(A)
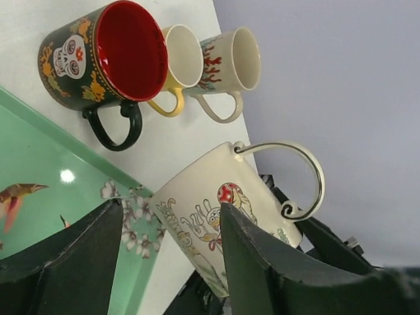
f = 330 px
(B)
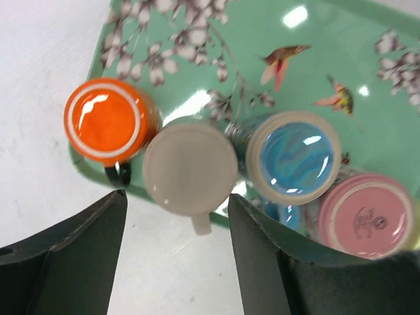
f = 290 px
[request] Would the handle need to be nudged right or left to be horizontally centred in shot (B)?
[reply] right
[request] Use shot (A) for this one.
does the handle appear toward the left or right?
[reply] right
